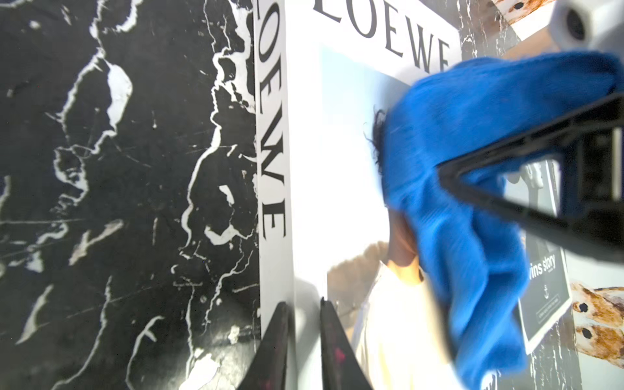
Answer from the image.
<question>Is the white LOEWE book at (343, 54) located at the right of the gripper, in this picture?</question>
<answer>yes</answer>
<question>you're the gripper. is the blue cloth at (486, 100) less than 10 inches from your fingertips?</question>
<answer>yes</answer>
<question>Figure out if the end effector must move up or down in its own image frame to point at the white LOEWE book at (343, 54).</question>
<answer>up</answer>
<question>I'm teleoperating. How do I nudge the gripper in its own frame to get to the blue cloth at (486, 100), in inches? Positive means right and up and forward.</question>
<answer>[4.0, 2.9, 2.8]</answer>
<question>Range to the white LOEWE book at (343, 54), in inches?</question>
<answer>5.5</answer>
